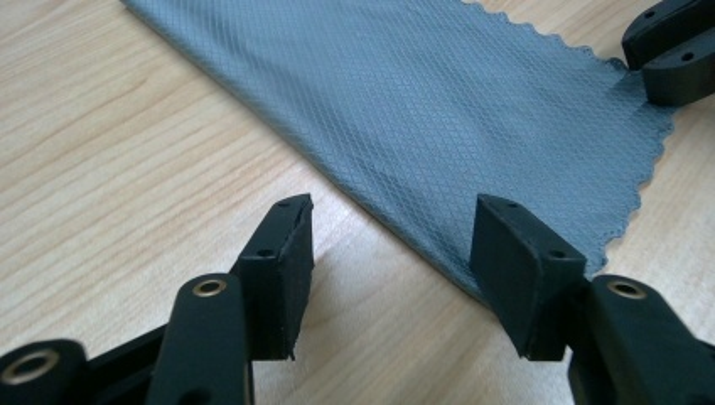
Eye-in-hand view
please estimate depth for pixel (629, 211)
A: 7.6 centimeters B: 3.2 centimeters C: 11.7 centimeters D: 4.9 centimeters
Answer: C: 11.7 centimeters
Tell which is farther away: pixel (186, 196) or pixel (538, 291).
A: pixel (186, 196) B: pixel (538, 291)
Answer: A: pixel (186, 196)
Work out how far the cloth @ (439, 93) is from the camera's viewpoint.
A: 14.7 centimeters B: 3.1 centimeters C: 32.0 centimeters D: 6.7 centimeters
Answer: A: 14.7 centimeters
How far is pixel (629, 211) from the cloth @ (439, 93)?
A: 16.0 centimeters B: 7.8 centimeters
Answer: B: 7.8 centimeters
